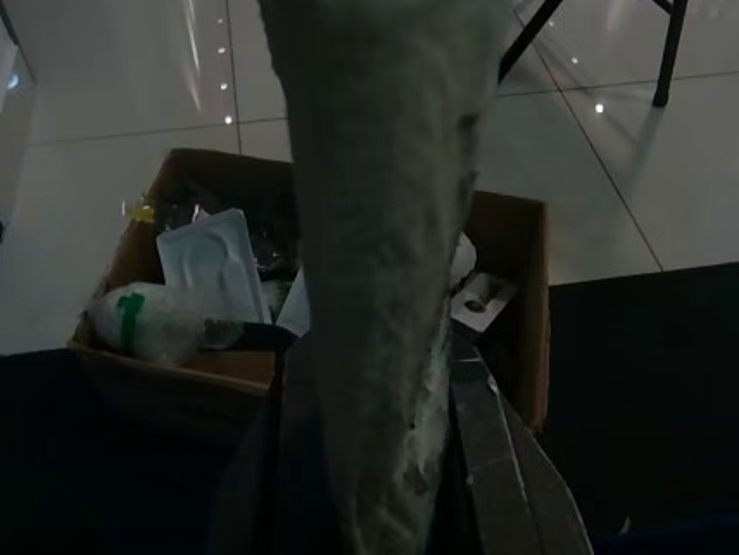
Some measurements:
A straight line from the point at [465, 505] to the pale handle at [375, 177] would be 0.033m long.
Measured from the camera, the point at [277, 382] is 0.077m away.
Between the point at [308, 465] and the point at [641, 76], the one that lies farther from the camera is the point at [641, 76].
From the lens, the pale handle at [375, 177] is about 0.060m away.
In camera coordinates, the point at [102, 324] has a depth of 0.594m.
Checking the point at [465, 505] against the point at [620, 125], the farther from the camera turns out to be the point at [620, 125].
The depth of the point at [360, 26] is 0.055m.
